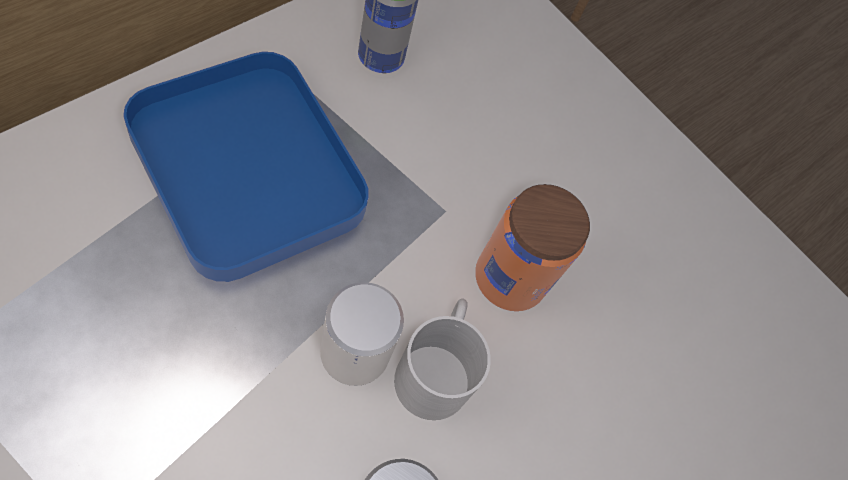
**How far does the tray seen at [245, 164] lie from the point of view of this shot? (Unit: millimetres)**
875 mm

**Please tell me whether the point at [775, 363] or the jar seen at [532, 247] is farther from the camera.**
the point at [775, 363]

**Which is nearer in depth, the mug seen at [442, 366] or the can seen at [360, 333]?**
the can

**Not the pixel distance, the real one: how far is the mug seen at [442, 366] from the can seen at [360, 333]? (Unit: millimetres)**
145 mm

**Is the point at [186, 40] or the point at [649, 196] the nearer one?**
the point at [649, 196]

